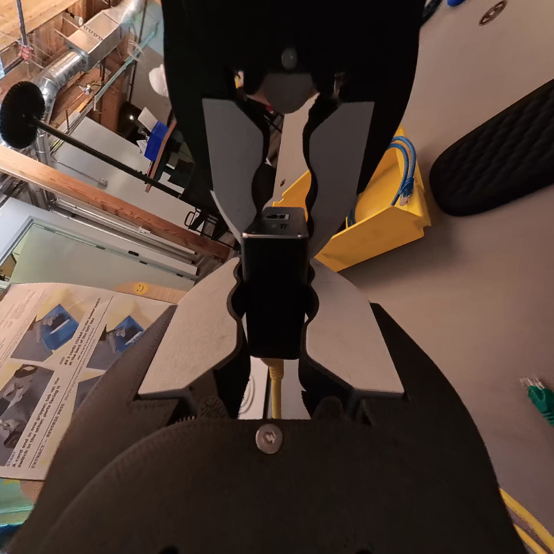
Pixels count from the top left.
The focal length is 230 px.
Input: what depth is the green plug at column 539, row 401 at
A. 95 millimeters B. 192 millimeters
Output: B
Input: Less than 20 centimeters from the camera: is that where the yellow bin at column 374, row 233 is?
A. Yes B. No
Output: B
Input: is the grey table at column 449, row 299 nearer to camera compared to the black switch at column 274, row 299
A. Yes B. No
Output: B
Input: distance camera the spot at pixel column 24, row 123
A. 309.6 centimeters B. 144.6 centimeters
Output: B
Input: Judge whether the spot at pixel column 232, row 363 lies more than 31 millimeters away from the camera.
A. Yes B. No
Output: A
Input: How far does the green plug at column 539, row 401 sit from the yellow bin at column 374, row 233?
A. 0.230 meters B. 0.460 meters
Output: A
